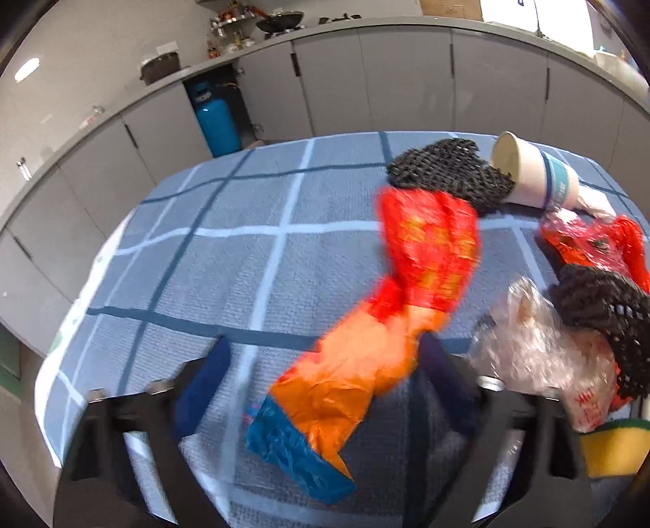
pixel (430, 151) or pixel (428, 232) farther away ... pixel (430, 151)
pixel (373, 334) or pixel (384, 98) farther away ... pixel (384, 98)
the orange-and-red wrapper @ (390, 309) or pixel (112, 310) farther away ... pixel (112, 310)
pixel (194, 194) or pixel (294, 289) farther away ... pixel (194, 194)
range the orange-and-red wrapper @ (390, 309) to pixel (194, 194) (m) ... 0.332
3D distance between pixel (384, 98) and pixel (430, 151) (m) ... 1.074
